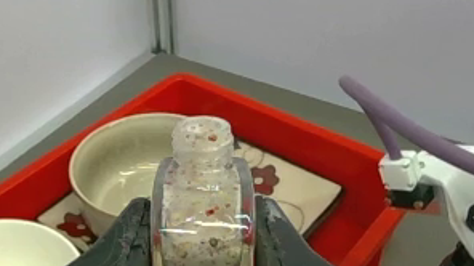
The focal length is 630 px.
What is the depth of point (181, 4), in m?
0.88
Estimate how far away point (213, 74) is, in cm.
88.0
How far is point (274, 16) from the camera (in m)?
0.81
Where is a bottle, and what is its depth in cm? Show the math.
Pixel: (204, 209)
Opposite edges: (152, 236), (253, 236)
Apparent size = 253 - 152 = 101 px
Physical size ~ 2.0 cm
Depth = focal length * physical size / apparent size = 630 * 2.0 / 101 = 12.5 cm
